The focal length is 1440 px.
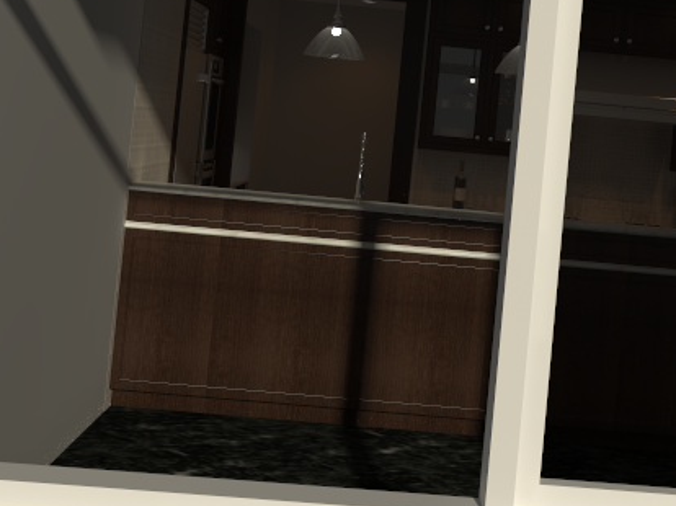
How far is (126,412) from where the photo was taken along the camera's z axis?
23.6 ft

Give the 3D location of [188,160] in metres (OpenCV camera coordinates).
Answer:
(-0.92, -0.58, 9.04)

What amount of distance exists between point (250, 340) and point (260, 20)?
17.5 feet

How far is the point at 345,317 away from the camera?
7.17m

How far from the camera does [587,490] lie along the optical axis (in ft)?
11.0

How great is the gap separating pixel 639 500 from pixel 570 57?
1.03m

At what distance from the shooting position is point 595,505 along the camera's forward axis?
11.0ft

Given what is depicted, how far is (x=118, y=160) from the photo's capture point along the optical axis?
22.3 feet

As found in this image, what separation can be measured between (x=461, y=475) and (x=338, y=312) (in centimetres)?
114

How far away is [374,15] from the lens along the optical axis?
543 inches

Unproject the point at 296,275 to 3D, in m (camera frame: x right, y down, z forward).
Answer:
(-0.20, 0.10, 7.16)

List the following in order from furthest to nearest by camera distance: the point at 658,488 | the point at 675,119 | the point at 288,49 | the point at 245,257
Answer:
the point at 288,49
the point at 675,119
the point at 245,257
the point at 658,488

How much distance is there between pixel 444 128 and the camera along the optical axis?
1005 cm

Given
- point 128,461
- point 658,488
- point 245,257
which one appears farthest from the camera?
point 245,257

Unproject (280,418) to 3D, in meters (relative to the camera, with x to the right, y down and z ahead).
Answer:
(-0.28, 0.80, 7.29)

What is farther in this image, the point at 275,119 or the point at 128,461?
the point at 275,119

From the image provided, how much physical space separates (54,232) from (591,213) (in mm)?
5504

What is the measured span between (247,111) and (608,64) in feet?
12.0

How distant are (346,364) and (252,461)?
0.94 metres

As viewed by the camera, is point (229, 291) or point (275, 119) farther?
point (275, 119)

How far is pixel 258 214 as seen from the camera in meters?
7.14

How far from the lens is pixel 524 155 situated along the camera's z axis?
3225 millimetres

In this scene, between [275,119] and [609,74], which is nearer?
[609,74]
